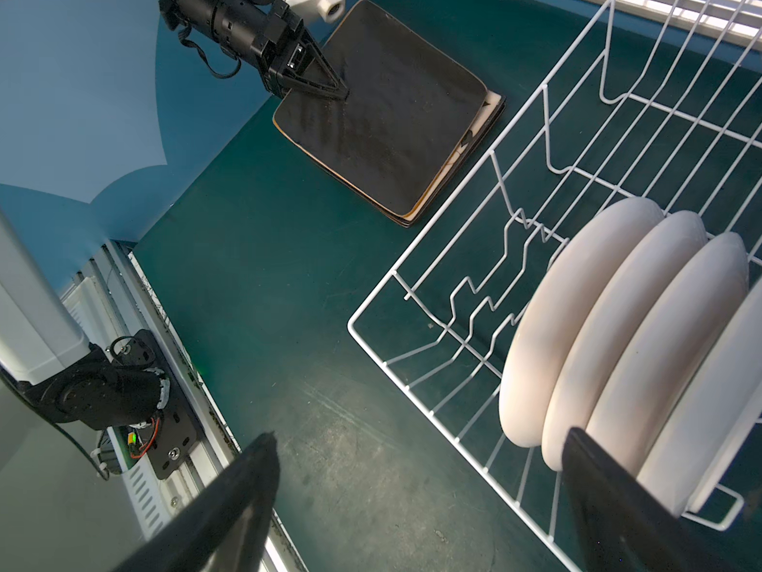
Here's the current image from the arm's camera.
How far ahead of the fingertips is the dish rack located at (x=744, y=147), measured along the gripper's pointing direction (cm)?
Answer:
28.3
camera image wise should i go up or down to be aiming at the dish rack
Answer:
up
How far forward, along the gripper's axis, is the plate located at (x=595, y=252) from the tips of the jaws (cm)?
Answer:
10.7
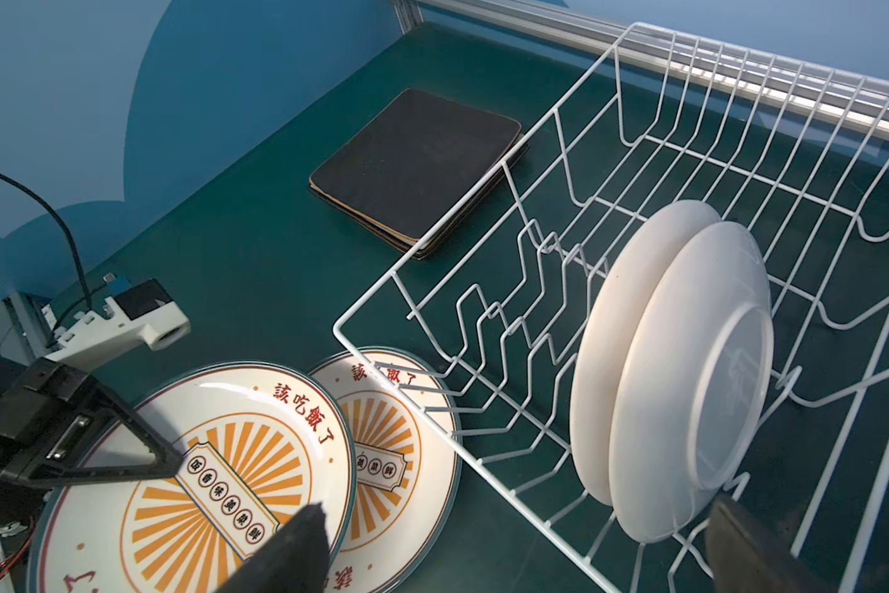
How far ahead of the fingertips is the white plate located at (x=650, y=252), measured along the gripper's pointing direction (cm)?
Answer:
15.4
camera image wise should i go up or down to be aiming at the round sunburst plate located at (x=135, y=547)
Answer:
down
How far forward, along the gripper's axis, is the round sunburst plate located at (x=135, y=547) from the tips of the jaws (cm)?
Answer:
12.0
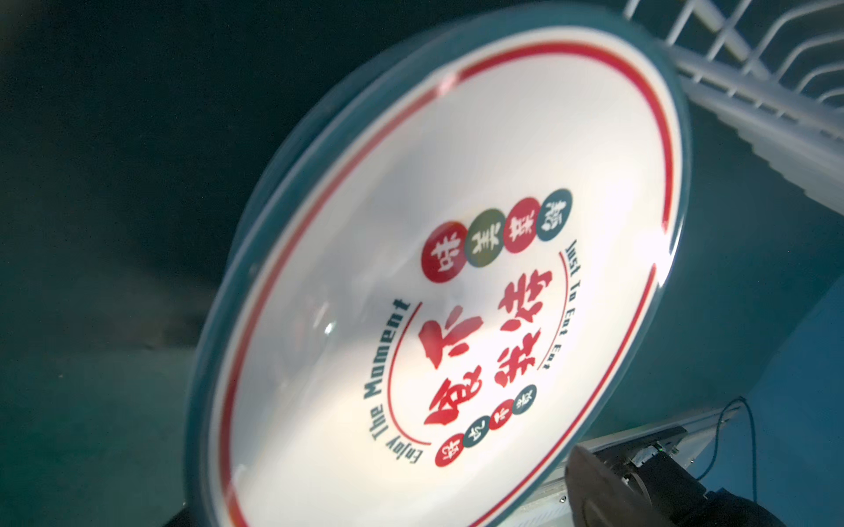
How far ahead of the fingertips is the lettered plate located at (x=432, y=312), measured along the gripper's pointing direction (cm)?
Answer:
5.0
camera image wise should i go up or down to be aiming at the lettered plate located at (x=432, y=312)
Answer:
up
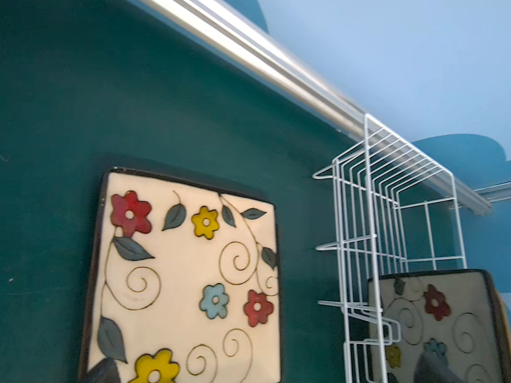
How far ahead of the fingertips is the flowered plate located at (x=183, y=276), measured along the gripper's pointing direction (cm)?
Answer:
16.9
